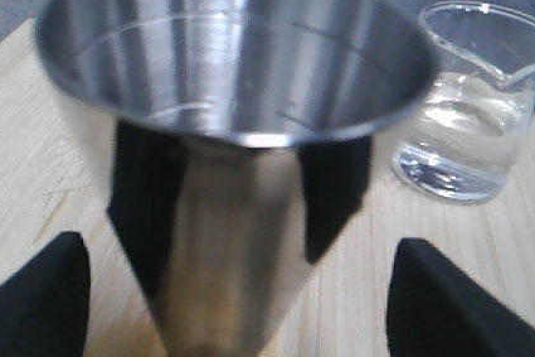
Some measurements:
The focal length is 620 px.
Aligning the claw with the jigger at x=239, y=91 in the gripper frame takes 0.000 m left and 0.039 m up.
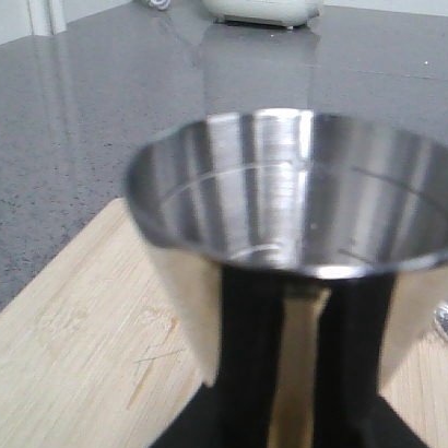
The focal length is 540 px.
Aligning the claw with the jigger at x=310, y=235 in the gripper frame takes 0.004 m right and 0.041 m up.
